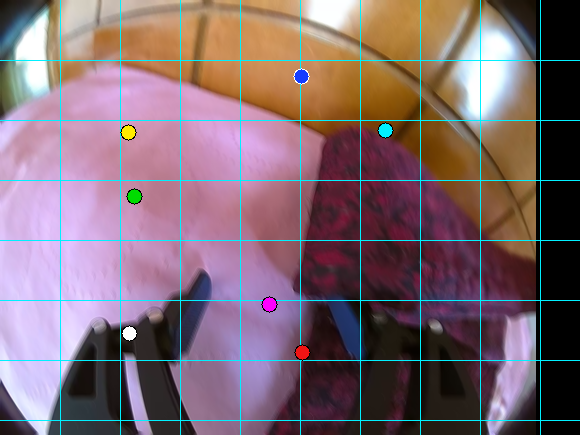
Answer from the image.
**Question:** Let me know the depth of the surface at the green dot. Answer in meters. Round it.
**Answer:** 0.14

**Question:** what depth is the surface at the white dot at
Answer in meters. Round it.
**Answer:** 0.06

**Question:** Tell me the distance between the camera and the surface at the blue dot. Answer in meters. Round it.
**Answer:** 0.26

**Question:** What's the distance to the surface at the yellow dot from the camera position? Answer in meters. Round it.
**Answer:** 0.18

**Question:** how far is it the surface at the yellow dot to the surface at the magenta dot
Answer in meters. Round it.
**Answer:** 0.23

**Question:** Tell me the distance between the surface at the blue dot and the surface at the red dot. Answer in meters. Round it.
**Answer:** 0.35

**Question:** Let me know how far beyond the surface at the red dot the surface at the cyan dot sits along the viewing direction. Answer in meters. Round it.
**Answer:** 0.16

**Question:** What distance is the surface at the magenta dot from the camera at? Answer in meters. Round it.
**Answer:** 0.13

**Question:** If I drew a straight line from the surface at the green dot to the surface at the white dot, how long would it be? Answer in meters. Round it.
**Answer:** 0.12

